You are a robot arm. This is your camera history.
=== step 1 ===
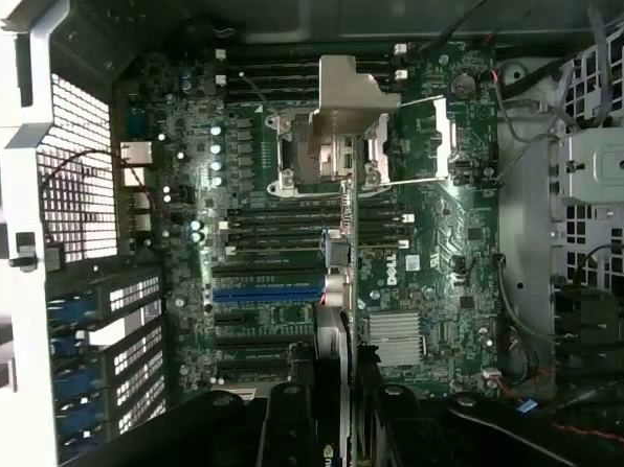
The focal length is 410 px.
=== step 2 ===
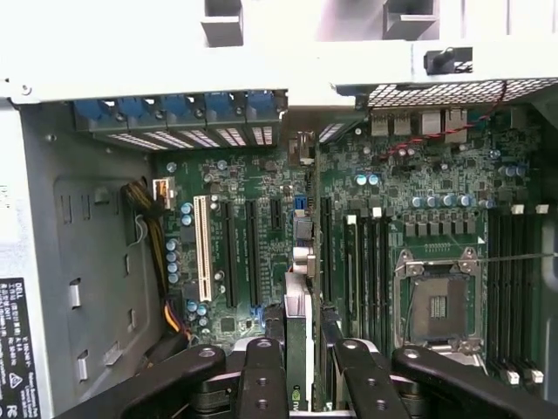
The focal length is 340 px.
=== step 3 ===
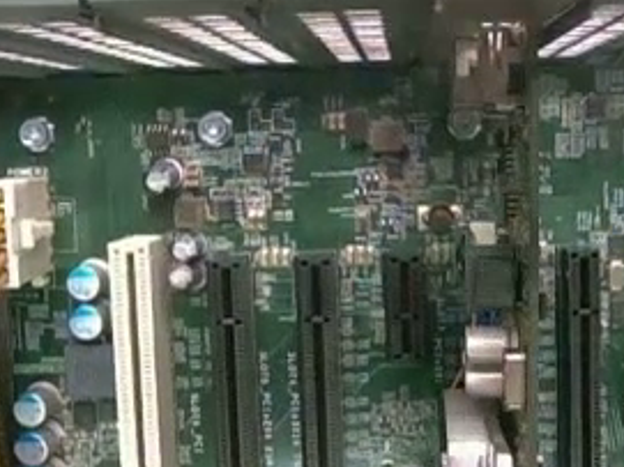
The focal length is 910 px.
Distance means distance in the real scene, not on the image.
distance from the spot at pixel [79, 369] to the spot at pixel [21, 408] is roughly 0.6 inches
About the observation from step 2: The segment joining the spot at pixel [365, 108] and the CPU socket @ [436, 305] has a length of 7.9 inches.
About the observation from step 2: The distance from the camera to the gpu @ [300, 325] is 5.3 inches.
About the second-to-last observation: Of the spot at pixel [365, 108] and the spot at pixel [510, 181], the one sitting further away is the spot at pixel [510, 181].
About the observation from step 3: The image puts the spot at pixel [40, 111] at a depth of 8.7 inches.
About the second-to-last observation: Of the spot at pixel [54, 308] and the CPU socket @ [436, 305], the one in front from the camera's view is the spot at pixel [54, 308].
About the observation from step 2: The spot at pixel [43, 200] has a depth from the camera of 5.9 inches.
